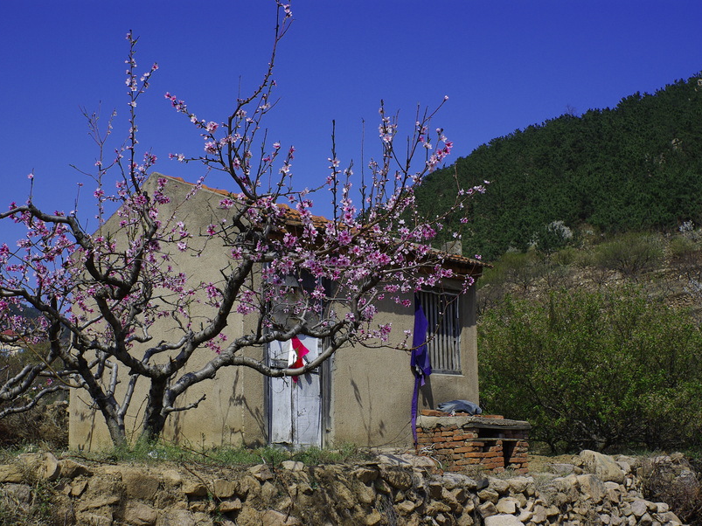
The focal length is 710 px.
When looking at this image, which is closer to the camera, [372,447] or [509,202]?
[372,447]

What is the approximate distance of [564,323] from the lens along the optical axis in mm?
14854

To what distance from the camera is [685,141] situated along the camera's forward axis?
41506 millimetres

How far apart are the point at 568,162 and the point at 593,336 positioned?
33149 mm

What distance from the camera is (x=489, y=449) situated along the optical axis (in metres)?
10.8

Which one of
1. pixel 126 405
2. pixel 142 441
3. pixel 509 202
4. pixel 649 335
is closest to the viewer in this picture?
pixel 142 441

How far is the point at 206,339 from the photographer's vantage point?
23.7 feet

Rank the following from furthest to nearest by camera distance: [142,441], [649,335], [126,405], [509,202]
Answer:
[509,202], [649,335], [126,405], [142,441]

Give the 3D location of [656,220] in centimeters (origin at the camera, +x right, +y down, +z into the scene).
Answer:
(1553, -215, 3656)

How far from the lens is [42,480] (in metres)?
5.59

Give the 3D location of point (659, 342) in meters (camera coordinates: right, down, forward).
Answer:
(6.03, 1.56, 14.09)

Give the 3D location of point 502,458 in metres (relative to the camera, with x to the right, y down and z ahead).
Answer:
(2.29, 2.96, 10.87)

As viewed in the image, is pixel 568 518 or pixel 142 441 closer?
pixel 142 441

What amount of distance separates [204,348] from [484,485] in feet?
13.6

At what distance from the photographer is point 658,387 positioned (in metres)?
13.8

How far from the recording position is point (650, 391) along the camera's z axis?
13485mm

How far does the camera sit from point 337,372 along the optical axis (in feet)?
33.9

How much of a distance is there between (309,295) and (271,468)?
3473 millimetres

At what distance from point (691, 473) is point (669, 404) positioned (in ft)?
4.68

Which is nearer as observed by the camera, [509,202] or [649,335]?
[649,335]

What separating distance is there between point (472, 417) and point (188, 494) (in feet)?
18.0

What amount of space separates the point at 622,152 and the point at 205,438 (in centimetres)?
3943

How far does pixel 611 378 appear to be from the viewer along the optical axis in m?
13.6
